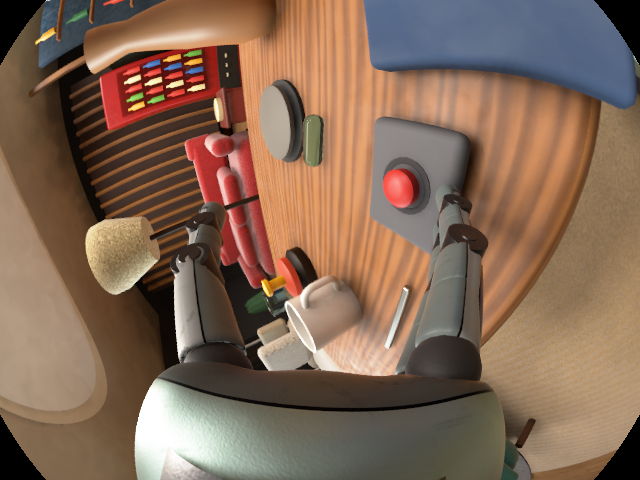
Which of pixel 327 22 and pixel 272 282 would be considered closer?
pixel 327 22

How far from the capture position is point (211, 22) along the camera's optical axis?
16.0 centimetres

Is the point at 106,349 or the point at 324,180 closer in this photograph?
the point at 324,180

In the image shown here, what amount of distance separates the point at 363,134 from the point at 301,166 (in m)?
0.14

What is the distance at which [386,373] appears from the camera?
1.061 feet

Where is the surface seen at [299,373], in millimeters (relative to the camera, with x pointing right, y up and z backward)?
(-4, -26, -37)

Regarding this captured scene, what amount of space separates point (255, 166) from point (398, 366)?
0.54 metres

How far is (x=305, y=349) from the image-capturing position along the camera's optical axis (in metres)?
2.33

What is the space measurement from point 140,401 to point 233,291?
139.57 inches

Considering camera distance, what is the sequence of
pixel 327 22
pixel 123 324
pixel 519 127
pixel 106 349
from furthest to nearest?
1. pixel 123 324
2. pixel 106 349
3. pixel 327 22
4. pixel 519 127

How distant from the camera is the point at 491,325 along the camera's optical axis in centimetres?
13.5

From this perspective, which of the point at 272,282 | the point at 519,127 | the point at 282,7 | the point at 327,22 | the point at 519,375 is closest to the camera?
the point at 519,127

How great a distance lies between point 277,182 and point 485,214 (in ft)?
1.23

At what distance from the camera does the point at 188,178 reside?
10.853 feet

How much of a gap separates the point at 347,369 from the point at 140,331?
4.95 m

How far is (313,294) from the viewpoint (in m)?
0.31

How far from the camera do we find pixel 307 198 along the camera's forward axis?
0.34 meters

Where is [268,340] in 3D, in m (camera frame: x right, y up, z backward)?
(-0.801, -1.562, -3.108)

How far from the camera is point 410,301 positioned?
0.22m

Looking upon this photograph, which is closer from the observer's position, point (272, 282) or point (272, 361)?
point (272, 282)

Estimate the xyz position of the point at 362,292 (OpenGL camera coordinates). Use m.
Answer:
(0.060, -0.074, -0.299)

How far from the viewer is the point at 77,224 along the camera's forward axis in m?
2.06

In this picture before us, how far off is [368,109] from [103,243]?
6.212ft
